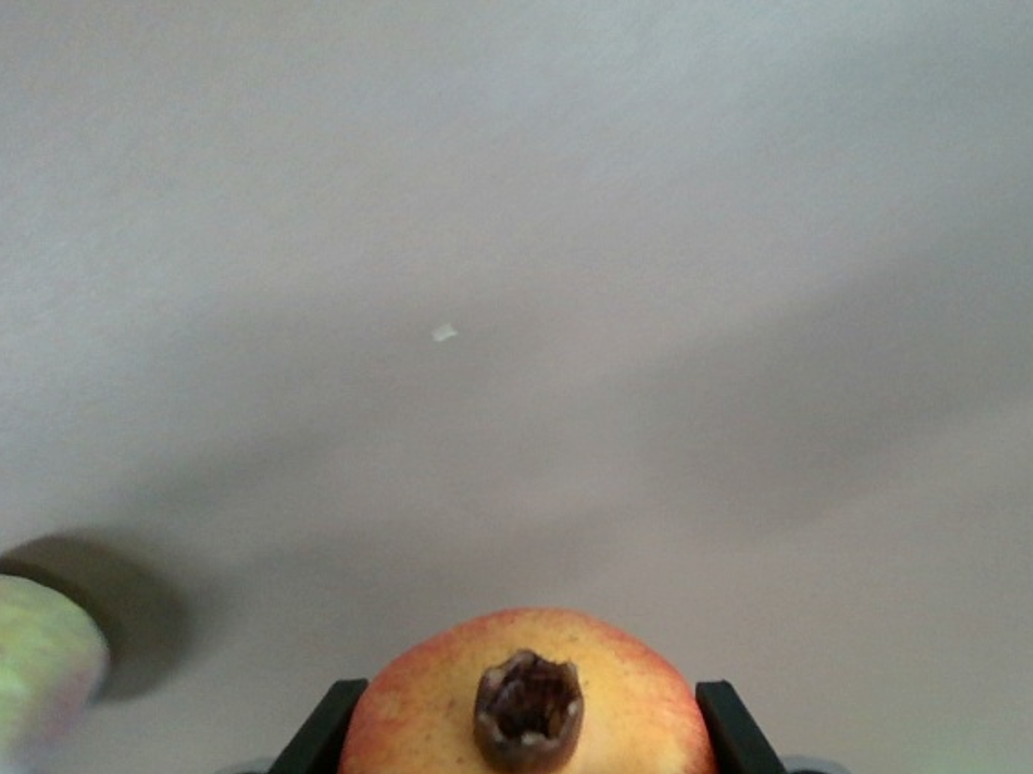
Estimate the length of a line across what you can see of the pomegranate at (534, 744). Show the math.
Real size ≈ 6.5 cm
Endpoints: (344, 744), (709, 744)
Size in pixels = 709 - 344 = 365 px
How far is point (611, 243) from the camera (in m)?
0.264
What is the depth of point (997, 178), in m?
0.275
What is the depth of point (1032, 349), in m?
0.302
